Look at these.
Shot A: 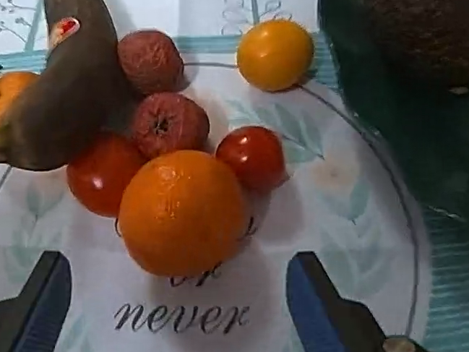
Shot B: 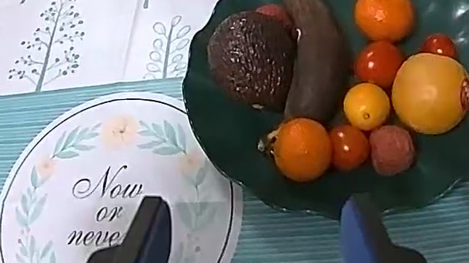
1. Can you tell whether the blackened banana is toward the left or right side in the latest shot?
right
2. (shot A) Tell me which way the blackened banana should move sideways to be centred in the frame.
right
